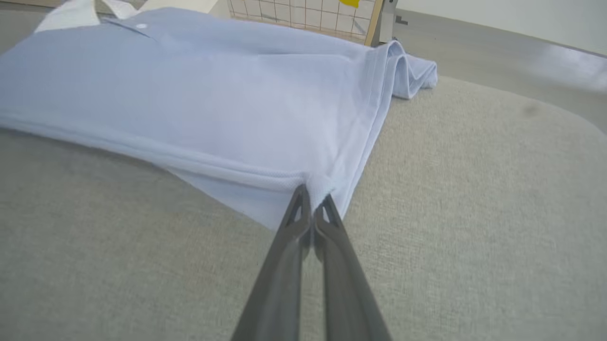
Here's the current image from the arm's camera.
Which is farther out, the surface at x=389, y=160 or the small white button near x=141, y=26? Reply in plain English.
Answer:
Seen from the camera, of the surface at x=389, y=160 and the small white button near x=141, y=26 the further one is the small white button near x=141, y=26.
In this photo, does the surface at x=137, y=41 lie less than 30 inches from the point the shot was taken from?
Answer:
Yes
Tell me the distance from the camera to the white collar near x=67, y=17. Reply in plain English.
Answer:
Measured from the camera, the white collar near x=67, y=17 is 11.2 inches away.
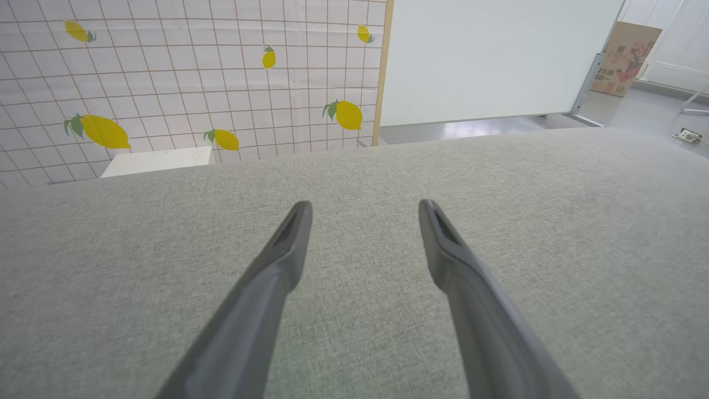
Which is farther out, the lemon-patterned tiled wall near x=183, y=83 or the white panel near x=487, y=55? Reply in plain English.
Answer:
Seen from the camera, of the lemon-patterned tiled wall near x=183, y=83 and the white panel near x=487, y=55 the further one is the white panel.
In this photo, does the surface at x=304, y=93 lie less than 50 inches from the point the shot was taken from?
Answer:
Yes
Tell me the distance from the camera to the surface at x=130, y=96. Reply in plain English.
Answer:
Measured from the camera, the surface at x=130, y=96 is 23.0 inches away.
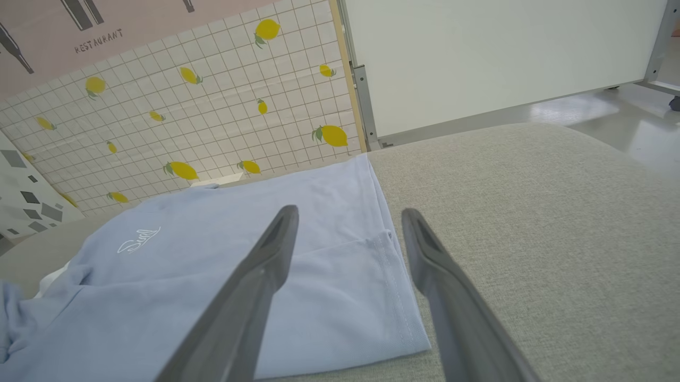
Which is farther out, the surface at x=568, y=304 or the surface at x=535, y=77? Reply in plain English.
Answer:
Seen from the camera, of the surface at x=568, y=304 and the surface at x=535, y=77 the further one is the surface at x=535, y=77.
In this photo, does the plain white panel near x=505, y=53 lie less than 70 inches from the point the shot was taken from?
Answer:
Yes
Tell me the distance from the camera to the tiled wall near x=212, y=106. Reply in plain English.
Answer:
Measured from the camera, the tiled wall near x=212, y=106 is 34.0 inches away.
